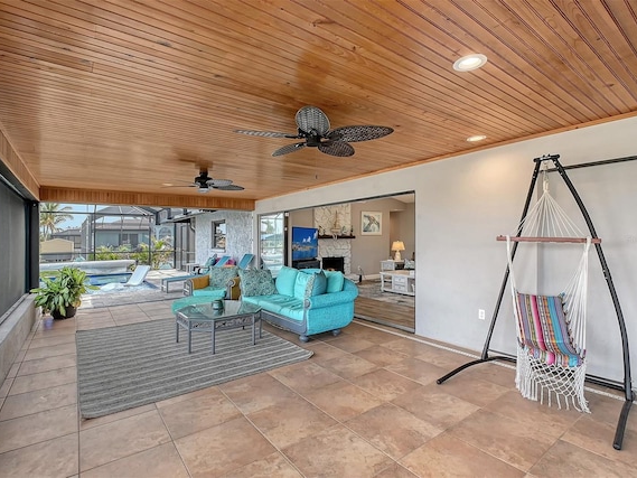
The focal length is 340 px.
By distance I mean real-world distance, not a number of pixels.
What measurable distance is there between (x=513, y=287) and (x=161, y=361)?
3557mm

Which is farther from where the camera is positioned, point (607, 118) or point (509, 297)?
point (509, 297)

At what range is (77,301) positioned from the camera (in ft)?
17.9

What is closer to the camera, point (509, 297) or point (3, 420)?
point (3, 420)

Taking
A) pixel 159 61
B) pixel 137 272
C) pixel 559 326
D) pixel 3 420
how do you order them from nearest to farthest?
pixel 159 61 → pixel 3 420 → pixel 559 326 → pixel 137 272

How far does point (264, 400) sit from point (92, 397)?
1.44 meters

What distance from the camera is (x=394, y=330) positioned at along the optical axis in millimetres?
4882

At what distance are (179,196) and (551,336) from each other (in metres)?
7.16

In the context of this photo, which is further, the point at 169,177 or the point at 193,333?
the point at 169,177

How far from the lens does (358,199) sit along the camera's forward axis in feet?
18.4

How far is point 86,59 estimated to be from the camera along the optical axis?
1.95 metres

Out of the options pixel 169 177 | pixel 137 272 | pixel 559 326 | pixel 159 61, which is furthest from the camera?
pixel 137 272

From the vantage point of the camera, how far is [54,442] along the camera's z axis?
2.16 meters

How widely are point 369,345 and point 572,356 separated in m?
2.08

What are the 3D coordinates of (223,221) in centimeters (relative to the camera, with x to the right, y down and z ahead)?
(-328, -62, 1150)

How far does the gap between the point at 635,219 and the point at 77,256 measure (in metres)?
15.3

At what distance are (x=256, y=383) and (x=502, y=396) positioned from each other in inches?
83.8

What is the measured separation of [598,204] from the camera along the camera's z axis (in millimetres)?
3177

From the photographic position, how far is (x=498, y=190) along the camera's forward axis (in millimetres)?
3815

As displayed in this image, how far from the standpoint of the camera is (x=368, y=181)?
5.43 metres

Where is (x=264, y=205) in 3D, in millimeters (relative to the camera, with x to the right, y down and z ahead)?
(-1349, -838, 8382)

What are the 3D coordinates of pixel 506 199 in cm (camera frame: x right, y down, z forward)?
(205, -43, 375)

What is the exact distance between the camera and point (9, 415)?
96.9 inches
